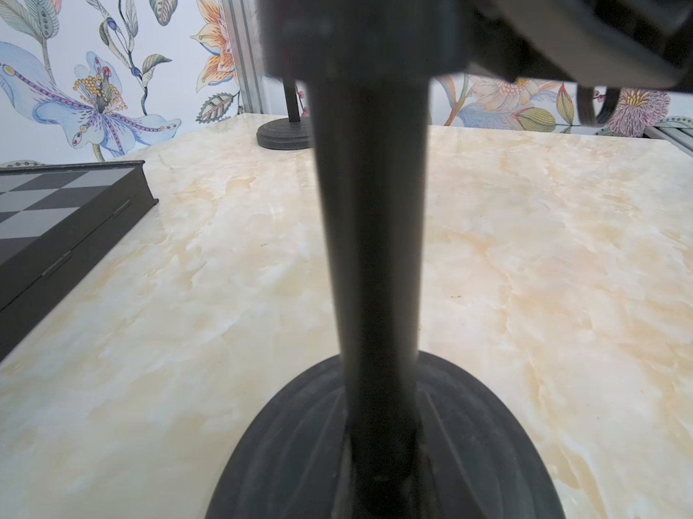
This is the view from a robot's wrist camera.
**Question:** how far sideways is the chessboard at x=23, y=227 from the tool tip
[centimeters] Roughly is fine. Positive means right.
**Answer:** -22

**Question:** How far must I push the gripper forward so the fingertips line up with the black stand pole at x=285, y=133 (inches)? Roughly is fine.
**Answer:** 15

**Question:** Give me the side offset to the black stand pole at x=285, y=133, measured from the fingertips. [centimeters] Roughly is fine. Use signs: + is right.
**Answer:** -14

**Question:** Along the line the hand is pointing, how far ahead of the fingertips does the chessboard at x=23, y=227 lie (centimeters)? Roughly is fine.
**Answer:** 11

